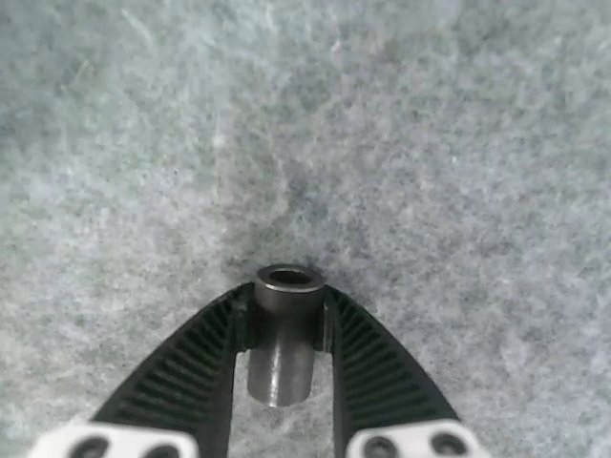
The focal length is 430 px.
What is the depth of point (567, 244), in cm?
11.9
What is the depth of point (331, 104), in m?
0.11
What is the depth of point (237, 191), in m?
0.12
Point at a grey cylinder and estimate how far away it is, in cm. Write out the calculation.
Pixel: (287, 290)
Edge pixels: (281, 405), (290, 264)
Size in the image = √((290 - 281)² + (405 - 264)²) = 141 px
Actual size ≈ 3.7 cm
Distance from the camera = focal length · actual size / size in the image = 430 · 3.7 / 141 = 11.3 cm
